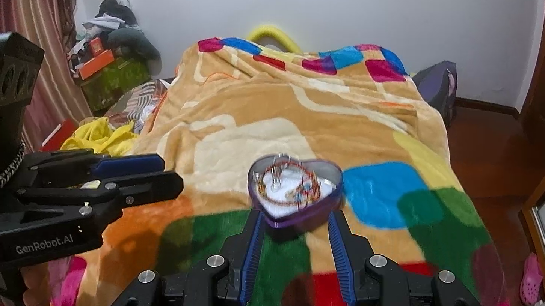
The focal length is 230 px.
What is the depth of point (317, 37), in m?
1.292
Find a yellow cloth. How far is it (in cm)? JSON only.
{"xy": [97, 136], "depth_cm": 55.3}
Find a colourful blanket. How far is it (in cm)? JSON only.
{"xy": [240, 101], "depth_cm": 39.5}
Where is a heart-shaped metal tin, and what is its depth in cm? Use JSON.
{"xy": [286, 175], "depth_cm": 25.9}
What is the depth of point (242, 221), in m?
0.234
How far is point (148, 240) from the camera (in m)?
0.193
